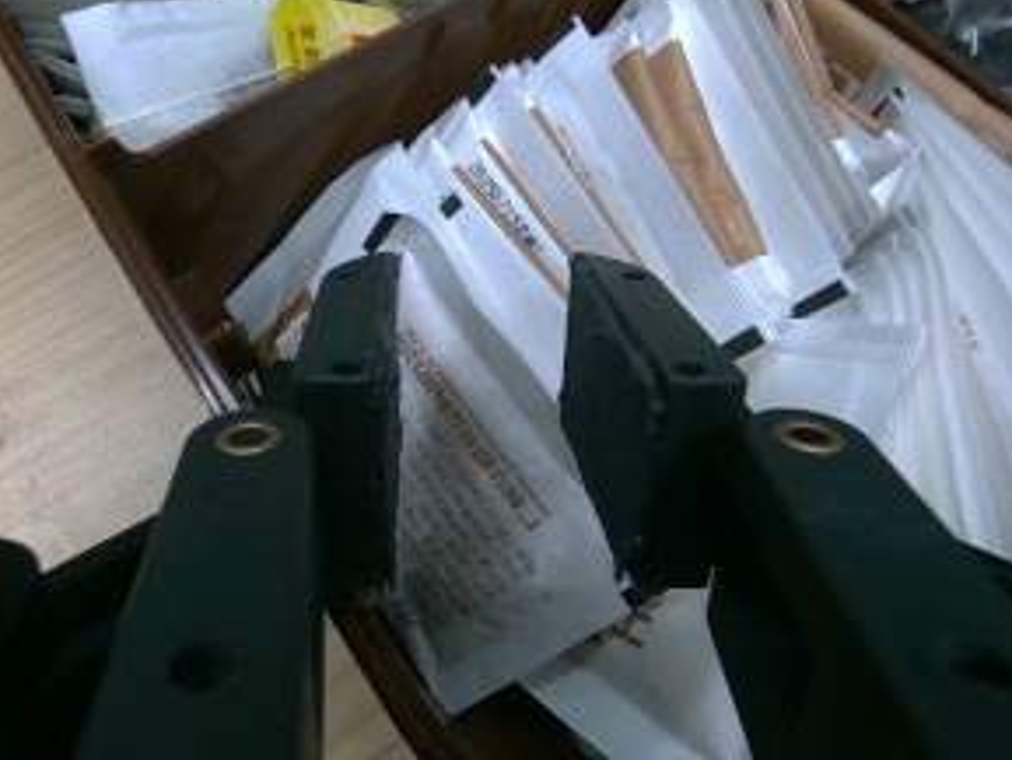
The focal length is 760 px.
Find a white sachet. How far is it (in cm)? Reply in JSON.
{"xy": [176, 57], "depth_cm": 13.2}
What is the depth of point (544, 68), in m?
0.14
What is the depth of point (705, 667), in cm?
9.7
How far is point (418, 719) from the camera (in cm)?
8.1
